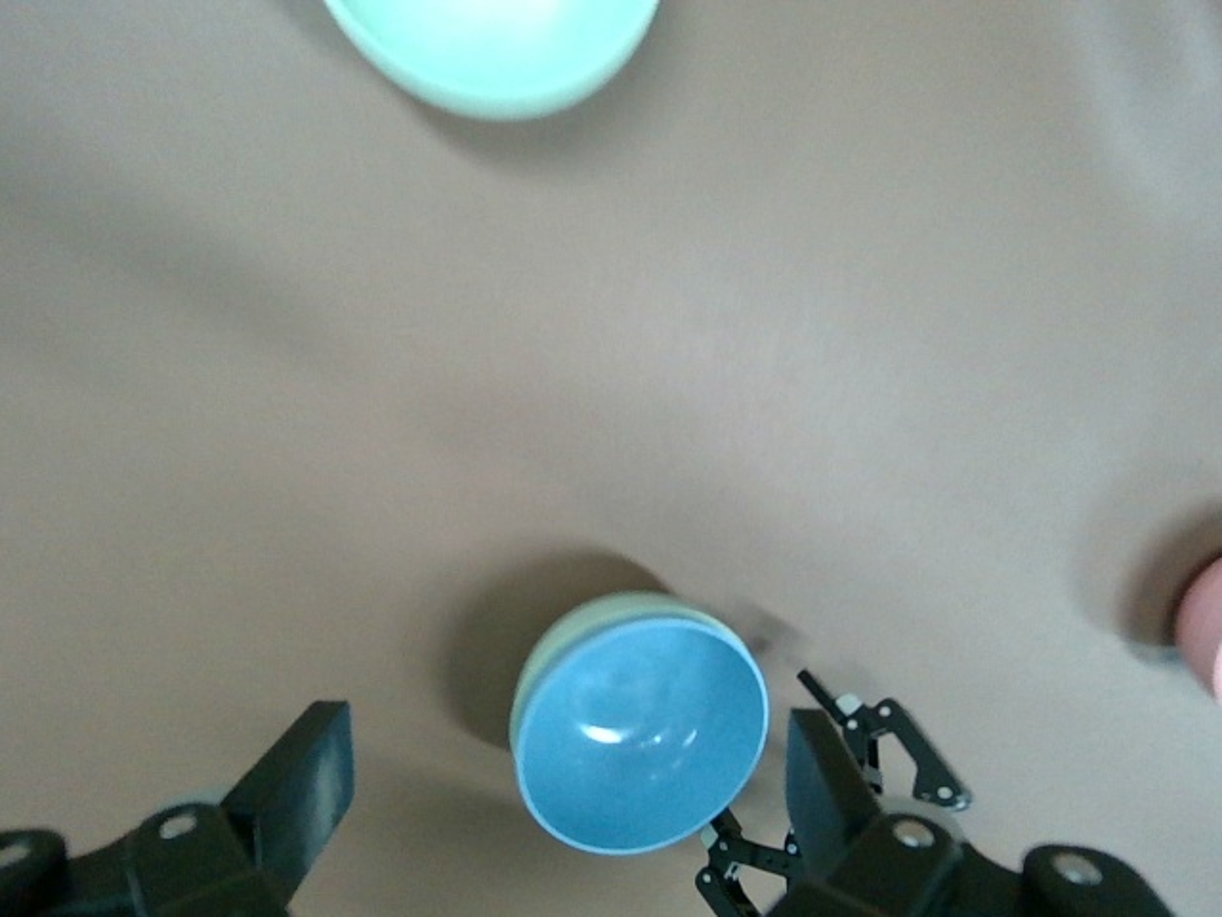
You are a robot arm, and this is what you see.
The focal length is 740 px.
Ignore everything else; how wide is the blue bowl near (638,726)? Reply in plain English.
12.9 centimeters or so.
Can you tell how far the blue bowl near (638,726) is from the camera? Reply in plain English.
It's about 42.1 centimeters away.
